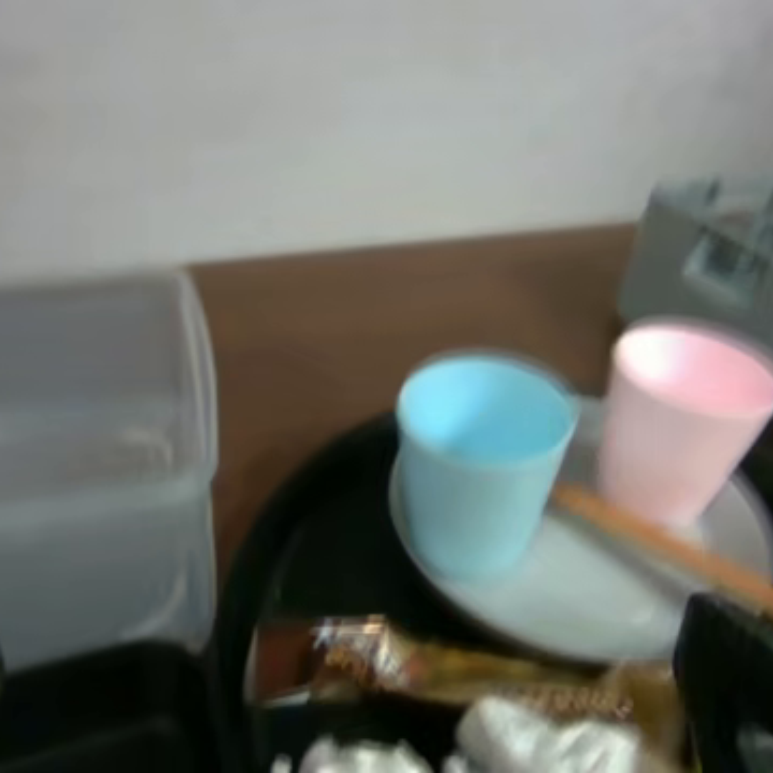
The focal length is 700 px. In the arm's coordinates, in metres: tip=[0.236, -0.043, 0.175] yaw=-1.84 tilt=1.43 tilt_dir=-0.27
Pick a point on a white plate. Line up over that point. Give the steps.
White plate: pixel (587, 604)
Spot straight below the gripper: below the picture
Offset right in the picture ≈ 0.120 m
Offset up in the picture ≈ 0.154 m
Picture right, in the arm's axes = (cos(yaw), sin(yaw)) = (cos(-1.84), sin(-1.84)) = (-0.266, -0.964)
Picture up, in the arm's axes = (-sin(yaw), cos(yaw)) = (0.964, -0.266)
Move = offset right × picture right + offset up × picture up = 0.120 × (-0.266, -0.964) + 0.154 × (0.964, -0.266) = (0.117, -0.157) m
New position = tip + move = (0.236, -0.043) + (0.117, -0.157) = (0.353, -0.200) m
Distance to move = √(0.117² + (-0.157)²) = 0.196 m
Lined up before the move (within 0.02 m)? 0.196 ≥ 0.02, so no
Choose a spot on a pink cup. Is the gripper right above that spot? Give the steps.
Pink cup: pixel (696, 385)
Spot straight below the gripper: below the picture
Offset right in the picture ≈ 0.189 m
Offset up in the picture ≈ 0.244 m
Picture right, in the arm's axes = (cos(yaw), sin(yaw)) = (cos(-1.84), sin(-1.84)) = (-0.266, -0.964)
Picture up, in the arm's axes = (-sin(yaw), cos(yaw)) = (0.964, -0.266)
Move = offset right × picture right + offset up × picture up = 0.189 × (-0.266, -0.964) + 0.244 × (0.964, -0.266) = (0.185, -0.247) m
New position = tip + move = (0.236, -0.043) + (0.185, -0.247) = (0.421, -0.290) m
Distance to move = √(0.185² + (-0.247)²) = 0.309 m
Lined up (within 0.02 m)? 0.309 ≥ 0.02, so no
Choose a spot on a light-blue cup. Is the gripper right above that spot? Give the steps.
Light-blue cup: pixel (486, 409)
Spot straight below the gripper: below the picture
Offset right in the picture ≈ 0.074 m
Offset up in the picture ≈ 0.223 m
Picture right, in the arm's axes = (cos(yaw), sin(yaw)) = (cos(-1.84), sin(-1.84)) = (-0.266, -0.964)
Picture up, in the arm's axes = (-sin(yaw), cos(yaw)) = (0.964, -0.266)
Move = offset right × picture right + offset up × picture up = 0.074 × (-0.266, -0.964) + 0.223 × (0.964, -0.266) = (0.195, -0.131) m
New position = tip + move = (0.236, -0.043) + (0.195, -0.131) = (0.431, -0.174) m
Distance to move = √(0.195² + (-0.131)²) = 0.235 m
Lined up (within 0.02 m)? 0.235 ≥ 0.02, so no
